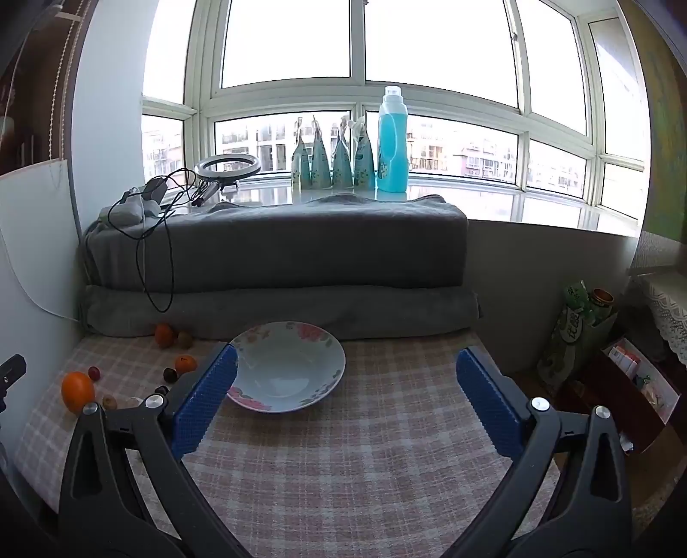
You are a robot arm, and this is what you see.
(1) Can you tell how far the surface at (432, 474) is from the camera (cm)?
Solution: 20.8 cm, roughly.
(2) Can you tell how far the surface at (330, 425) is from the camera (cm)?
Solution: 28.2 cm, roughly.
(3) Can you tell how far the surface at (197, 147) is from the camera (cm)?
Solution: 96.4 cm, roughly.
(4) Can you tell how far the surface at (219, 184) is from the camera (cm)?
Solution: 73.0 cm, roughly.
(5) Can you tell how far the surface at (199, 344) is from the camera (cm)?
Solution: 40.5 cm, roughly.
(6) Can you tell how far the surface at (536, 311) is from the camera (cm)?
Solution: 51.6 cm, roughly.
